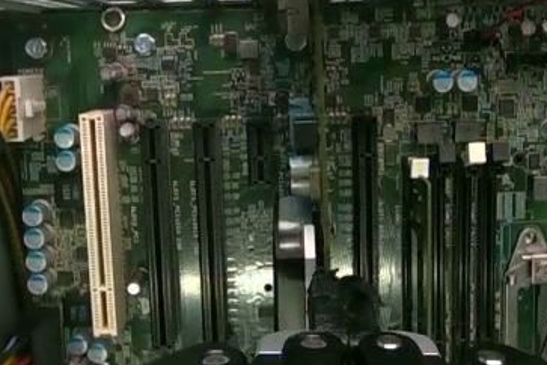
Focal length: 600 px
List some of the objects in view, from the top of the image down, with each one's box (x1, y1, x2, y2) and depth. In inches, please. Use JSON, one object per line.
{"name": "white PCI slot", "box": [78, 110, 125, 336], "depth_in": 8.8}
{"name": "black memory slot", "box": [351, 116, 378, 288], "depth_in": 9.1}
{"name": "black memory slot", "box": [246, 119, 277, 186], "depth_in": 9.2}
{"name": "black memory slot", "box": [193, 121, 228, 342], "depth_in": 9.3}
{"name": "black expansion slot", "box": [140, 122, 181, 348], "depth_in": 9.2}
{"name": "blue cylindrical capacitor", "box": [54, 151, 78, 173], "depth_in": 8.8}
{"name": "black memory slot", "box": [451, 163, 475, 354], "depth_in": 9.5}
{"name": "black memory slot", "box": [473, 167, 497, 341], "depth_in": 9.3}
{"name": "blue cylindrical capacitor", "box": [21, 199, 53, 226], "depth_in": 8.9}

